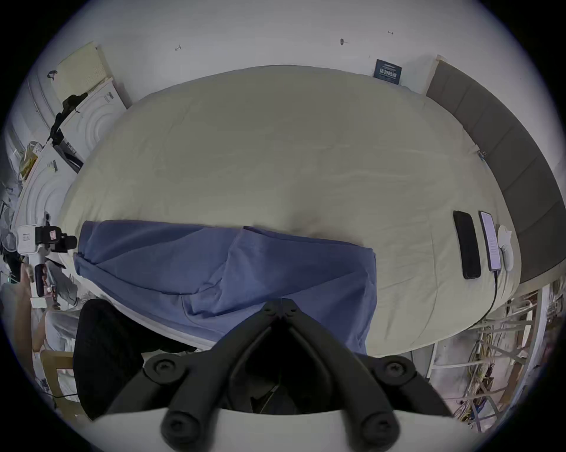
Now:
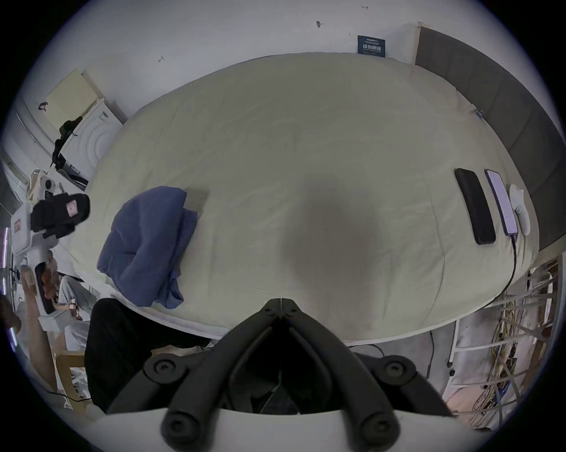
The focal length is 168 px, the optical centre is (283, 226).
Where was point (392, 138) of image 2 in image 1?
[404, 176]
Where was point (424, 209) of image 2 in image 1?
[424, 247]
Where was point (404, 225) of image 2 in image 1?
[407, 260]
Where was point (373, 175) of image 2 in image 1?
[386, 212]
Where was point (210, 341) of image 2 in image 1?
[196, 348]
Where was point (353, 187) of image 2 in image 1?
[369, 222]
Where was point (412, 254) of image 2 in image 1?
[411, 286]
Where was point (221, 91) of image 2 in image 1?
[237, 93]
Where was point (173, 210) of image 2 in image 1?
moved
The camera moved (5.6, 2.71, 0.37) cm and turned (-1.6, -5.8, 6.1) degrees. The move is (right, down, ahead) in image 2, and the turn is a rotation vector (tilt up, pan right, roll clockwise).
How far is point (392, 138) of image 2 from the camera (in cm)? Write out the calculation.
Same point in image 1: (404, 176)
Lens distortion: too large to triangulate
Estimated depth: about 24.0 cm
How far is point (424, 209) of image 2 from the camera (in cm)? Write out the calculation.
Same point in image 1: (424, 247)
Lens distortion: too large to triangulate
Estimated depth: about 18.9 cm
